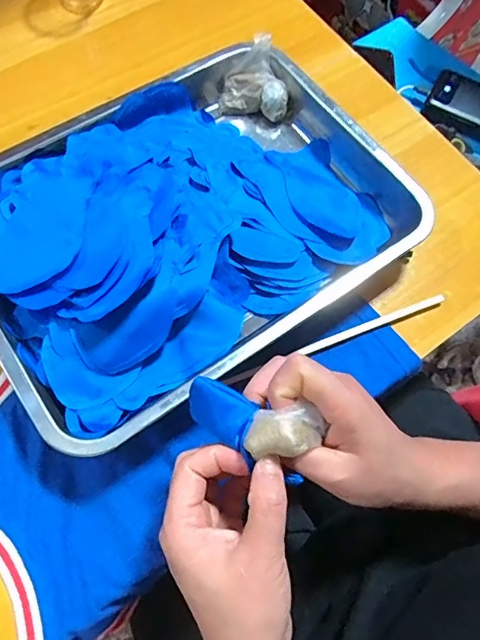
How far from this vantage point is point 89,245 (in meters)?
0.340

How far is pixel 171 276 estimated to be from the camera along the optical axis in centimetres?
33.5

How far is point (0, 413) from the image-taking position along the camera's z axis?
0.345 meters

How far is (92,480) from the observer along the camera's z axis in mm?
329

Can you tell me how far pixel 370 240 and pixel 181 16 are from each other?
42.0 centimetres

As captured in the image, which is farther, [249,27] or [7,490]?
[249,27]

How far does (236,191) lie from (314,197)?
0.243 ft

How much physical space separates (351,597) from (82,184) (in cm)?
36.1

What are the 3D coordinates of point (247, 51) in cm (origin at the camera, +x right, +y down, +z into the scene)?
(0.7, -27.6, 46.4)

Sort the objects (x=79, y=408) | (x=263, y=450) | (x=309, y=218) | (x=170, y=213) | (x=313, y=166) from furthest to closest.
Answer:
(x=313, y=166) > (x=309, y=218) > (x=170, y=213) > (x=79, y=408) > (x=263, y=450)

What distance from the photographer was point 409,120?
0.490 metres

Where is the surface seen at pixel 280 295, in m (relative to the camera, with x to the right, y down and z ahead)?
(0.034, -0.021, 0.384)

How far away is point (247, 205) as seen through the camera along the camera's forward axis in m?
0.390

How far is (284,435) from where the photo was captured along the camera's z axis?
23.8 cm

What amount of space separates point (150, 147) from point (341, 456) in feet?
0.947

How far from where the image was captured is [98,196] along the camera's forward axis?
357mm

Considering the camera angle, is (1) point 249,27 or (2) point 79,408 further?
(1) point 249,27

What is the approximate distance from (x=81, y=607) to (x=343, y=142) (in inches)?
17.24

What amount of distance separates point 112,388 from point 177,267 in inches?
3.95

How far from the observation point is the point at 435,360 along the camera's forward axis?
33.50 inches

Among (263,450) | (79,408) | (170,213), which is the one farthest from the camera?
(170,213)

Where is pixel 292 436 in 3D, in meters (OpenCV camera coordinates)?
(0.028, 0.062, 0.240)

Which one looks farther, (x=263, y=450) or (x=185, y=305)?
(x=185, y=305)
